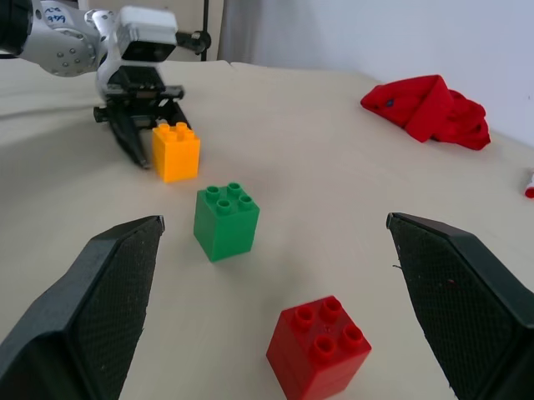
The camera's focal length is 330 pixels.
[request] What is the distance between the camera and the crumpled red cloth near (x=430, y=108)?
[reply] Somewhere near 51.0 cm.
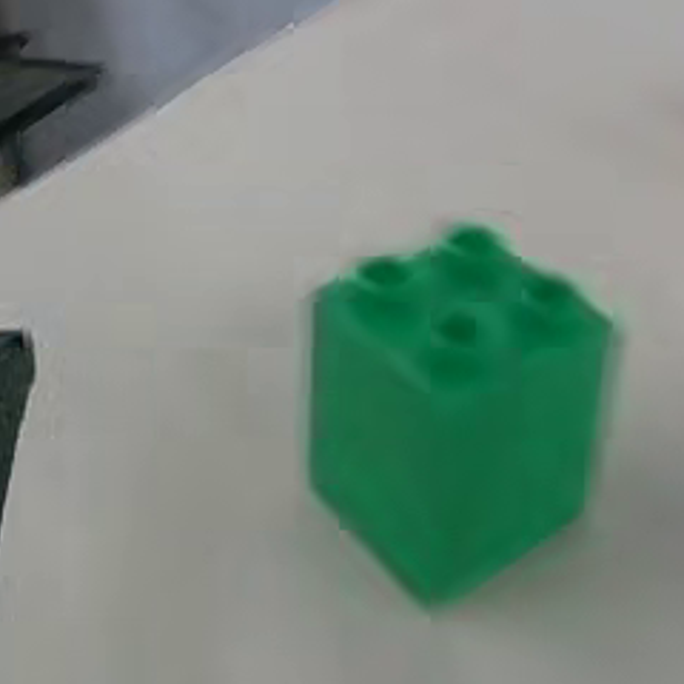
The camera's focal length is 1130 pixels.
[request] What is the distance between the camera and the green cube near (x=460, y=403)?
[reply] Somewhere near 14.7 cm.
